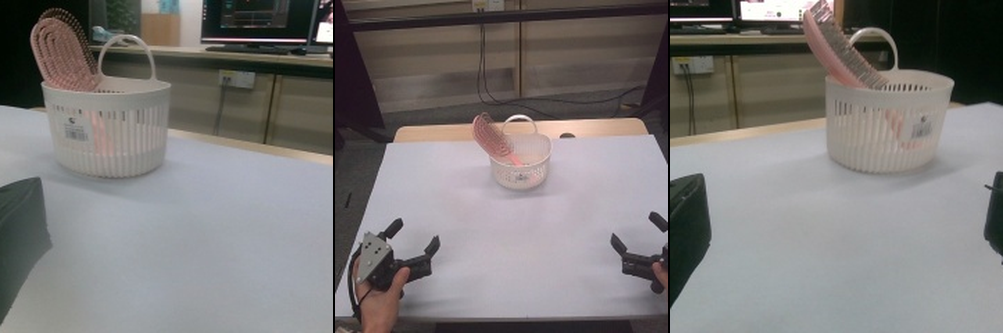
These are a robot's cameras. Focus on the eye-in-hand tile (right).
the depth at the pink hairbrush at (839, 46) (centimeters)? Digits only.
31.4
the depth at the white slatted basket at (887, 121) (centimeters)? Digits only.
32.9
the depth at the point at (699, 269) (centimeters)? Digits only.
21.6
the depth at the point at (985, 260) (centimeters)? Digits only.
24.7
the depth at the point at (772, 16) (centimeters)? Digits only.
168.9
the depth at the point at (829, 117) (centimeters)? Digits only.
37.2
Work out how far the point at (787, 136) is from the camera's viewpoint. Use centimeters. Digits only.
45.9
